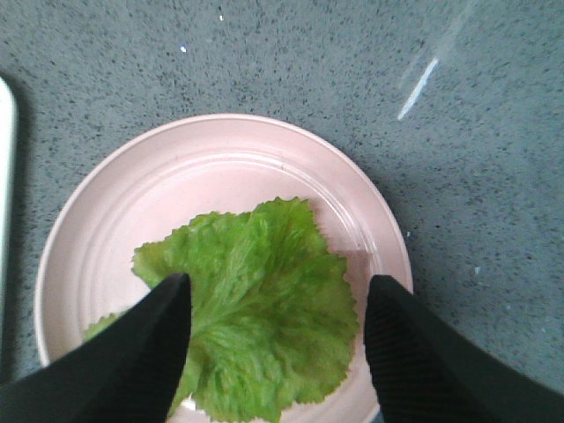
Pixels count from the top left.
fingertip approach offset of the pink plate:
15.5cm
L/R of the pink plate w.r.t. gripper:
Left
